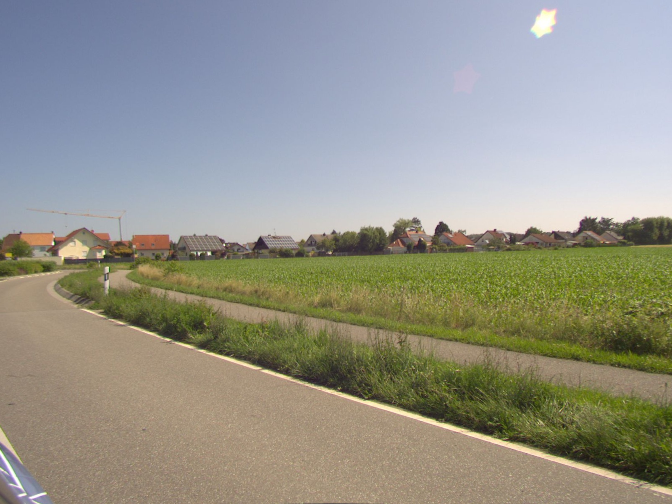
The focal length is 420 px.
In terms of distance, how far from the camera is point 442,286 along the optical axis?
20.3 metres

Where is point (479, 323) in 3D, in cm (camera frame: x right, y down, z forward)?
(311, 150, 907)

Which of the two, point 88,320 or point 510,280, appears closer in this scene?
point 88,320

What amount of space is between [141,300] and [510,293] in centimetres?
1342

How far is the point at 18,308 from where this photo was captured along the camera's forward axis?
1268 cm

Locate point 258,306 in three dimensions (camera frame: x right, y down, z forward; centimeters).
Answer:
(-243, 166, 1314)

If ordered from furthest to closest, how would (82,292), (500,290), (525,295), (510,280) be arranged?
(510,280) > (500,290) > (525,295) > (82,292)

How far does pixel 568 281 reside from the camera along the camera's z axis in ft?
65.8

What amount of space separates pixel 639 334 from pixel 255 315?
8.46 metres

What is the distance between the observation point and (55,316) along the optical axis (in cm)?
1070

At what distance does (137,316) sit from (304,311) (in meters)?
4.18

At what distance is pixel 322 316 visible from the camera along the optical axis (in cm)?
1096

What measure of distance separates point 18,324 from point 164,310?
11.2 feet

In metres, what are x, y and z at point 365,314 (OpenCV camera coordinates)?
(0.78, 1.62, 11.25)

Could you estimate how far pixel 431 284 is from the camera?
22.3 m

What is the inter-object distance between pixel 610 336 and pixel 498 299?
8.25 m

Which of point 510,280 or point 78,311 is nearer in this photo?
point 78,311

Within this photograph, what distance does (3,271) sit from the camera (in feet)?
107

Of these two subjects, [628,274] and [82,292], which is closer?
[82,292]

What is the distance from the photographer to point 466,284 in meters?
20.1

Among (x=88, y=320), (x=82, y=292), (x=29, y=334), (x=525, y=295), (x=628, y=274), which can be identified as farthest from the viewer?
(x=628, y=274)

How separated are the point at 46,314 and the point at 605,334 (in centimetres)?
1298

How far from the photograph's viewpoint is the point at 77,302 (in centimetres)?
1446
